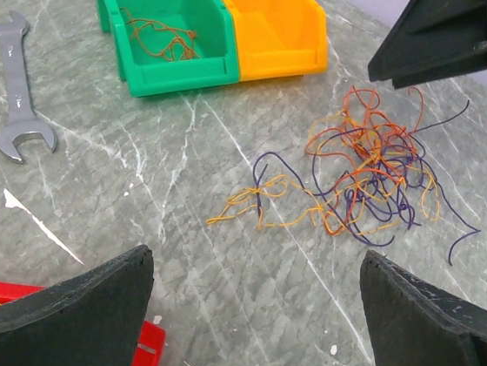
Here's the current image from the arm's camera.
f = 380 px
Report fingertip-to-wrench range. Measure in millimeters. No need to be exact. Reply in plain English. Looks like 318 millimeters.
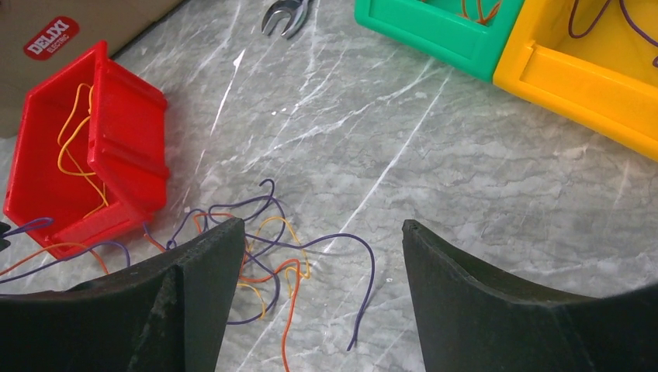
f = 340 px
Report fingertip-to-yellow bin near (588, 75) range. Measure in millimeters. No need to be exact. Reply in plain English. Looks like 152 millimeters.
